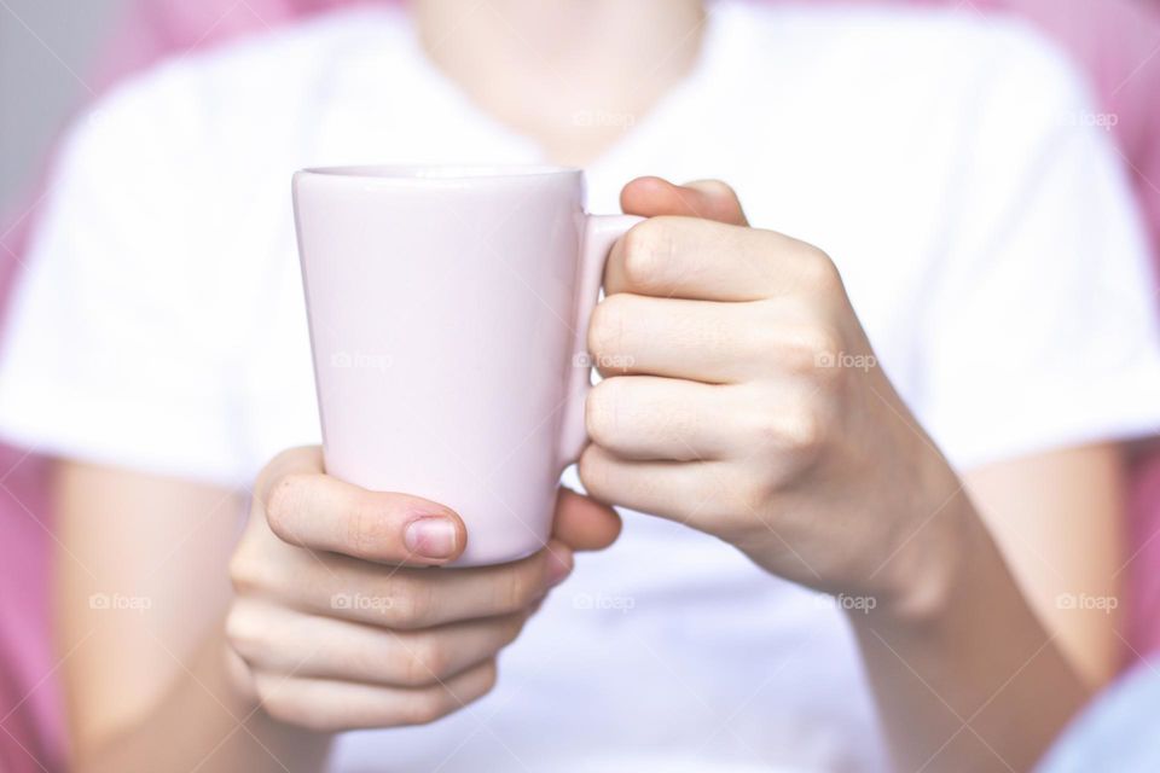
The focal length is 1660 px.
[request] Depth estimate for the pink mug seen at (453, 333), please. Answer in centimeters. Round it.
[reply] 45 centimeters
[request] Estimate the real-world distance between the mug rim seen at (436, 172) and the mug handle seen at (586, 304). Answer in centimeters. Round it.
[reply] 7 centimeters
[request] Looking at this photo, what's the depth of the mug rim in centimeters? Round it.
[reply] 51 centimeters
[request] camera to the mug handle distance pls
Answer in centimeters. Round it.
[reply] 48 centimeters
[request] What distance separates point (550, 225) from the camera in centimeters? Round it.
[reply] 45 centimeters
